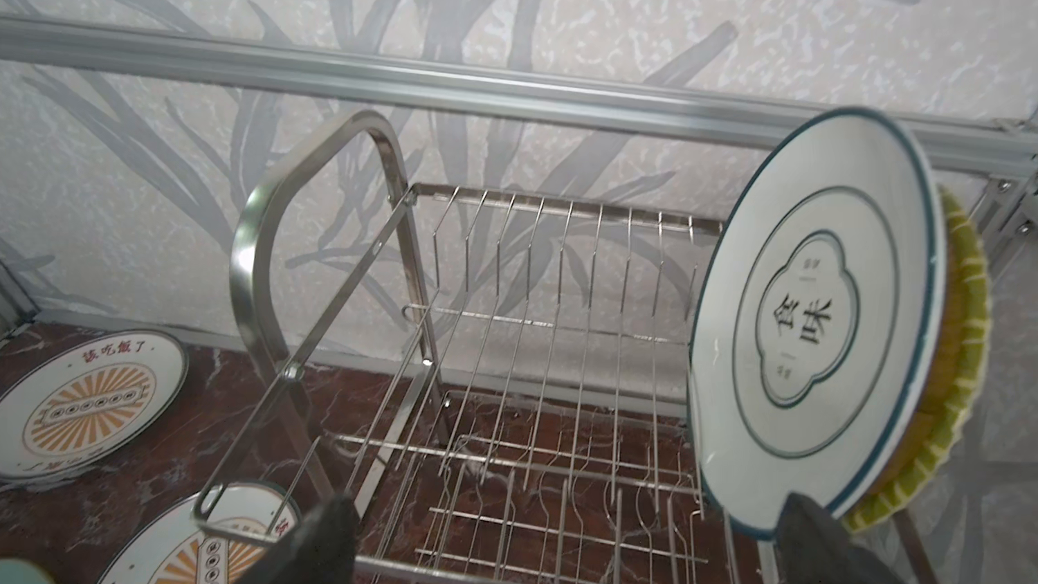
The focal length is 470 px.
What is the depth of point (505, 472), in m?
0.549
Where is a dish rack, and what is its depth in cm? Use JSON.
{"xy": [515, 470], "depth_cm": 55.2}
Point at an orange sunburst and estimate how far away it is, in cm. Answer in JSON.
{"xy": [104, 398], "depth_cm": 57.9}
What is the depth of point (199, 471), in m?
0.528
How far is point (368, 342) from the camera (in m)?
0.670
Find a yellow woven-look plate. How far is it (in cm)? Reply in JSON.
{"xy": [958, 367], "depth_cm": 16.9}
